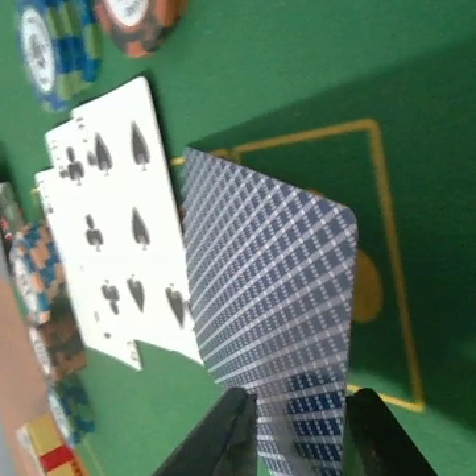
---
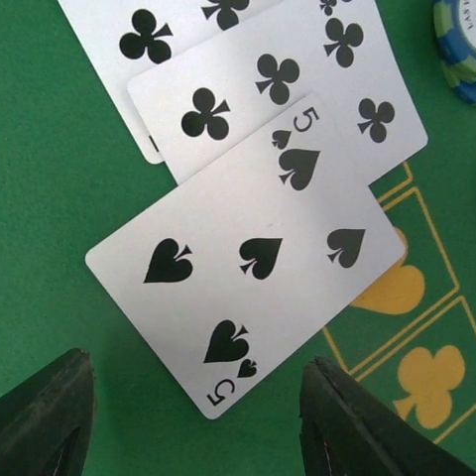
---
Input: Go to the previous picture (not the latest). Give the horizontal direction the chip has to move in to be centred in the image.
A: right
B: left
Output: A
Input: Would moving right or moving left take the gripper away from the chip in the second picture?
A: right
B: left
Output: B
